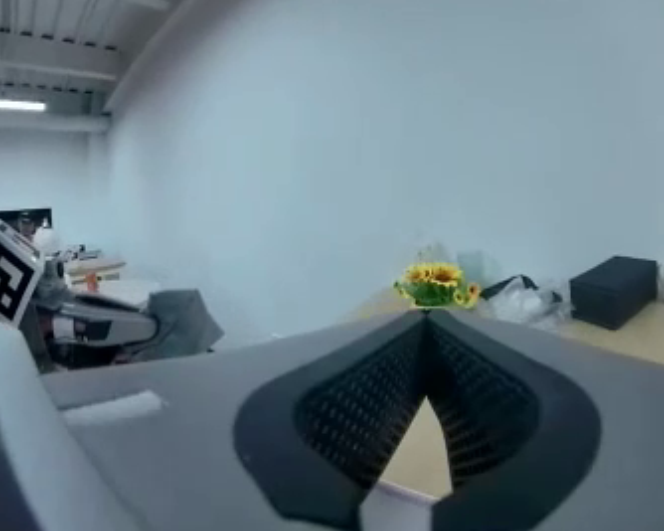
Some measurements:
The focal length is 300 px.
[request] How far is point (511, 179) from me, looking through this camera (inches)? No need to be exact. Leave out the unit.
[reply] 28
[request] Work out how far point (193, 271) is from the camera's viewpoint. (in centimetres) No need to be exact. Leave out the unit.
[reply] 209
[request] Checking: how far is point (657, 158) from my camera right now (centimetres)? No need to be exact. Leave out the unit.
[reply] 43
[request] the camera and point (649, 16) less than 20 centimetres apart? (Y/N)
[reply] N.
